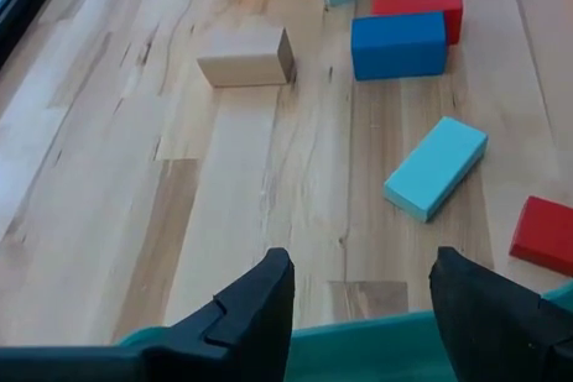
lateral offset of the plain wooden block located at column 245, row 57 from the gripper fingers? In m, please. Approximately 0.065 m left.
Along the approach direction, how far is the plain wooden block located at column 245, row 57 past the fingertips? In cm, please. About 19.3 cm along the axis.
